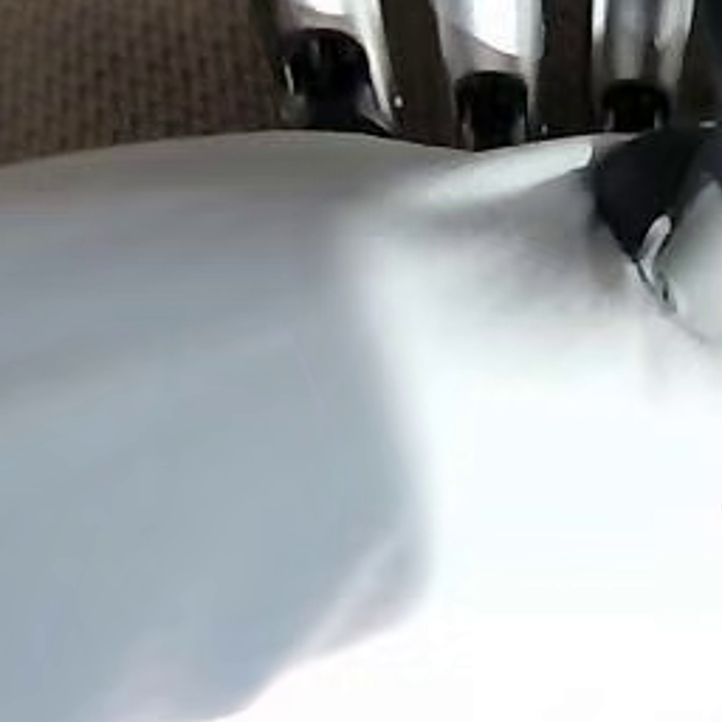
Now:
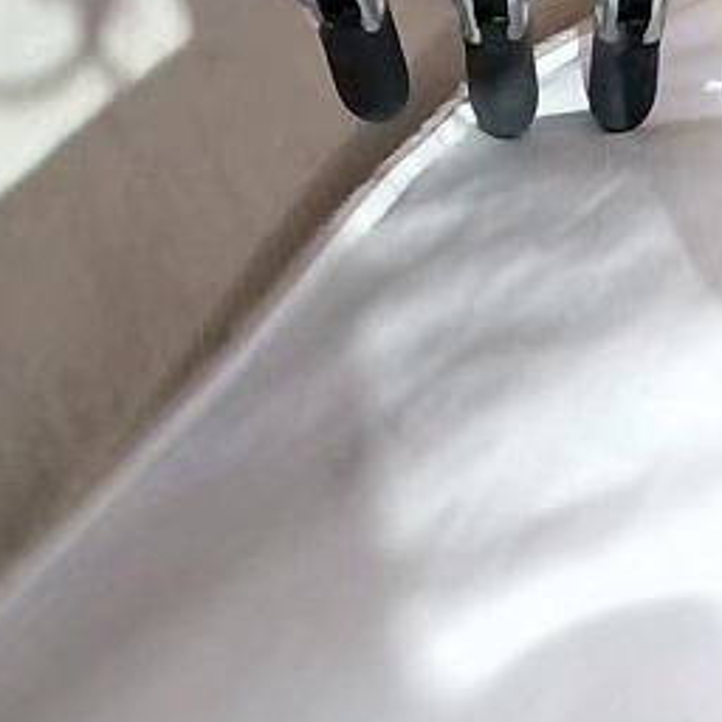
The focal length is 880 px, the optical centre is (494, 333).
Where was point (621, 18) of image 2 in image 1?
moved
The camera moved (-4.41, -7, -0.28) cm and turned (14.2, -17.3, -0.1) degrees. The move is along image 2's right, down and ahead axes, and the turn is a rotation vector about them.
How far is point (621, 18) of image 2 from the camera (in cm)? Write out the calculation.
Match in image 1: it moved, so can't triangulate
Estimated depth: about 17.2 cm
